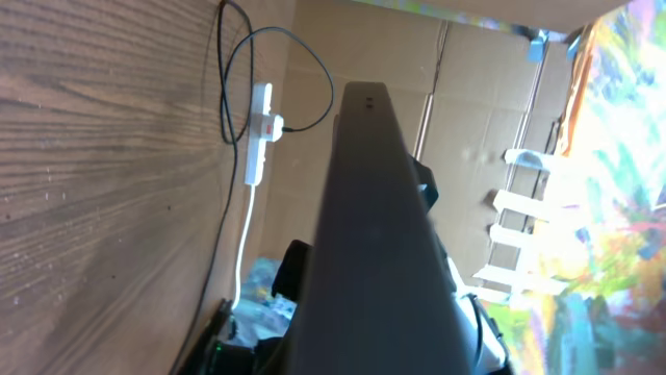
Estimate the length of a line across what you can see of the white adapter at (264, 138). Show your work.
Actual span ≈ 18.3 cm
Endpoints: (262, 172), (269, 83)
Span in the image = √((269 - 262)² + (172 - 83)²) = 89 px
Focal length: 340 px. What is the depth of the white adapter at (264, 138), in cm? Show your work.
Distance = focal length × actual span / span in the image = 340 × 18.3 / 89 = 69.9 cm
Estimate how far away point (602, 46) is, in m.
0.997
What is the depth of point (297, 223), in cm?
108.6
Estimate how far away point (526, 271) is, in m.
1.129
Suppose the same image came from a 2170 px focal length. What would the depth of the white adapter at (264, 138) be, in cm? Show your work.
Distance = focal length × actual span / span in the image = 2170 × 18.3 / 89 = 446.2 cm
